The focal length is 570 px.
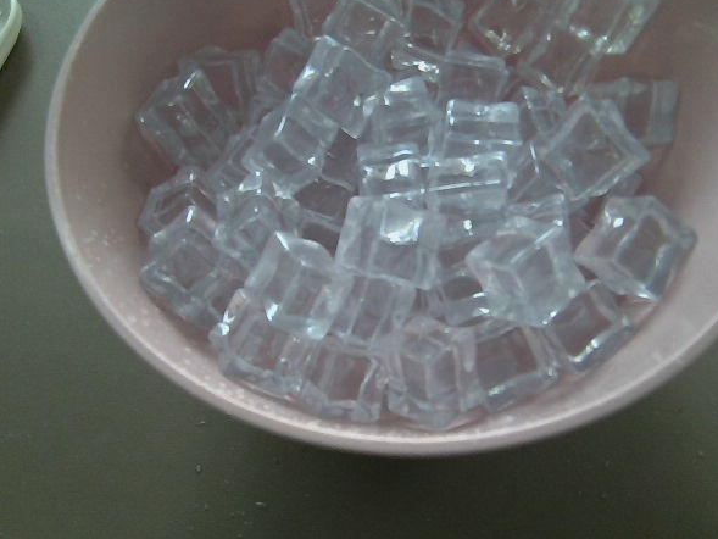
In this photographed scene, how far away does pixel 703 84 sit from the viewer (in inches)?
7.18

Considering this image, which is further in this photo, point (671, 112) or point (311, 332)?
point (671, 112)

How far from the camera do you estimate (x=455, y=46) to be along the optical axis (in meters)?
0.226

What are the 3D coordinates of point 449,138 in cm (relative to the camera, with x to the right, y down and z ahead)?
(3.0, -4.3, 18.7)

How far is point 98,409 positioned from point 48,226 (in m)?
0.093

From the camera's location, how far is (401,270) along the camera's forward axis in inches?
6.73

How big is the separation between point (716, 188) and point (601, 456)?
10.1 cm

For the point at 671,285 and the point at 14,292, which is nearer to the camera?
the point at 671,285

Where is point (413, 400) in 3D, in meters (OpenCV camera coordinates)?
(0.016, 0.038, 0.164)

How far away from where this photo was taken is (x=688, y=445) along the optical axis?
0.673 feet

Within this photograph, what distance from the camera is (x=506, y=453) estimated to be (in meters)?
0.209

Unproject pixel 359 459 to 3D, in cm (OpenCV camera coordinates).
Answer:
(0.0, 7.1, 21.2)

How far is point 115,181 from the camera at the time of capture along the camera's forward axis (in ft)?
0.595

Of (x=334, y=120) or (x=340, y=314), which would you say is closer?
(x=340, y=314)

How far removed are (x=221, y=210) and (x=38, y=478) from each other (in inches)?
5.22

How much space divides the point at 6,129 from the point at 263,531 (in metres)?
0.234

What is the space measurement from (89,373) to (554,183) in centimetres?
19.5

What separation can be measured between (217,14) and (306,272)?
0.358 ft

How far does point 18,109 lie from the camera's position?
292mm

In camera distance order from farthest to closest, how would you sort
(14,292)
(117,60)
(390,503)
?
1. (14,292)
2. (390,503)
3. (117,60)

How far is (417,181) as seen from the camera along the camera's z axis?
181mm

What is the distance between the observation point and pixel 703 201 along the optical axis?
0.573 feet

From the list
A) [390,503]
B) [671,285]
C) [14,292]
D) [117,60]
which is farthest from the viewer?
[14,292]
